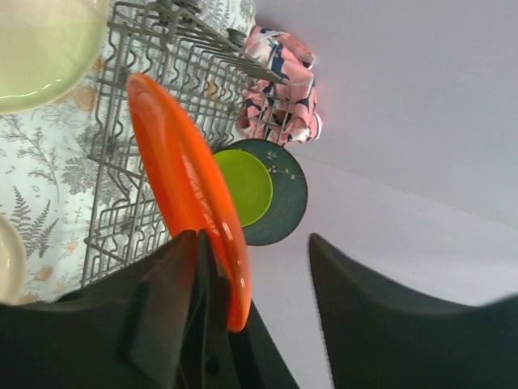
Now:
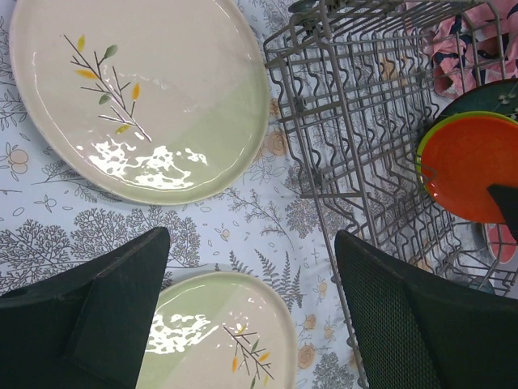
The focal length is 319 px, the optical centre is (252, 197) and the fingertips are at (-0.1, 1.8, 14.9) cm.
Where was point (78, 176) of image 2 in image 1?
out of view
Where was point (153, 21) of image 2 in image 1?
out of view
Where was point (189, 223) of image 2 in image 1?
out of view
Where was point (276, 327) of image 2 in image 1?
[4, 270]
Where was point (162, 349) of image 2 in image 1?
out of view
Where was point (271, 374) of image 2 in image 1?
out of view
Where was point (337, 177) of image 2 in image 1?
[130, 154]
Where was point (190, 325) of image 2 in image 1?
out of view
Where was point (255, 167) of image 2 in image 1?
[52, 108]
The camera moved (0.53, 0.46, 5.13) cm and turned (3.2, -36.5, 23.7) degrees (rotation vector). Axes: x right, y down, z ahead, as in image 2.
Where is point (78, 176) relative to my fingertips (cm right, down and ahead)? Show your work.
In image 1: out of view, so can't triangulate
Depth ≈ 23.5 cm
Right of the camera ≈ -13.0 cm
Down from the camera ≈ -1.5 cm
From the fingertips = (right, down, depth) − fingertips = (-13.0, -1.5, 23.5) − (-0.1, 1.8, 14.9) = (-12.9, -3.3, 8.6) cm
Between the fingers? no
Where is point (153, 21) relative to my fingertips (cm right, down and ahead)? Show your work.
In image 1: out of view, so can't triangulate
Depth ≈ 26.7 cm
Right of the camera ≈ -8.4 cm
Down from the camera ≈ -14.9 cm
From the fingertips = (right, down, depth) − fingertips = (-8.4, -14.9, 26.7) − (-0.1, 1.8, 14.9) = (-8.3, -16.7, 11.8) cm
Between the fingers? no
